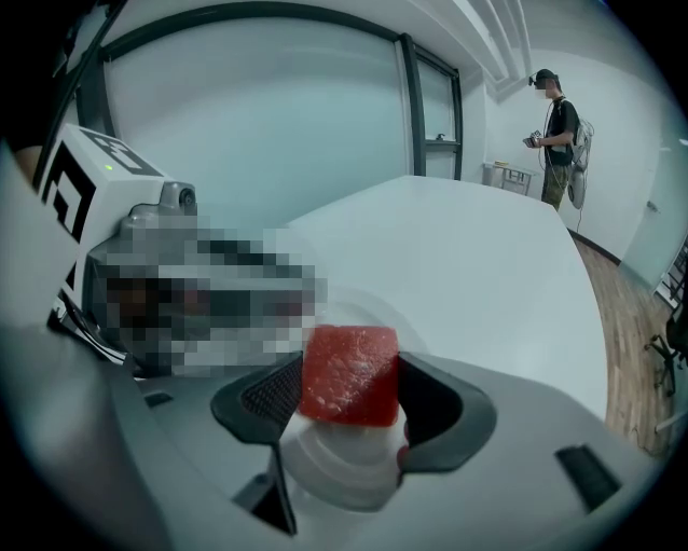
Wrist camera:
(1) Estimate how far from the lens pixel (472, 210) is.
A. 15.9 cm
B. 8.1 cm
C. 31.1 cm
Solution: C.
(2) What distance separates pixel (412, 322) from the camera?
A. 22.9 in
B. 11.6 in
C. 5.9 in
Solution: C.
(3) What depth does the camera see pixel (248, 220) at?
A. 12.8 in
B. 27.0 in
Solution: B.
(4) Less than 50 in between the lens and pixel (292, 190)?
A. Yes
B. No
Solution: A.
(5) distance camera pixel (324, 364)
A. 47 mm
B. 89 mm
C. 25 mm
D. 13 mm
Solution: B.
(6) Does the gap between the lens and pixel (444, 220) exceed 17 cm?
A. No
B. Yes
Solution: B.
